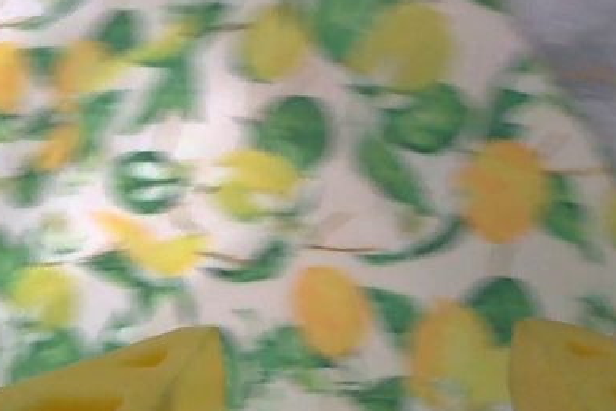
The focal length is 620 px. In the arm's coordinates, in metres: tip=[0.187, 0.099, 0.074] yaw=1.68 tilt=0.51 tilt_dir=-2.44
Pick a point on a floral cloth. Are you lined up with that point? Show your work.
Floral cloth: at (188, 70)
Where the gripper would land: (443, 254)
Gap right in the image ~ -0.070 m
Gap up in the image ~ 0.048 m
Image right, in the arm's axes = (cos(yaw), sin(yaw)) = (cos(1.68), sin(1.68)) = (-0.109, 0.994)
Image up, in the arm's axes = (-sin(yaw), cos(yaw)) = (-0.994, -0.109)
Move = gap right * image right + gap up * image up = -0.070 * (-0.109, 0.994) + 0.048 * (-0.994, -0.109) = (-0.040, -0.075) m
Target = tip + move = (0.187, 0.099) + (-0.040, -0.075) = (0.147, 0.024) m
Distance to move = sqrt((-0.040)**2 + (-0.075)**2) = 0.085 m
Lined up (within 0.02 m)? 0.085 >= 0.02, so no
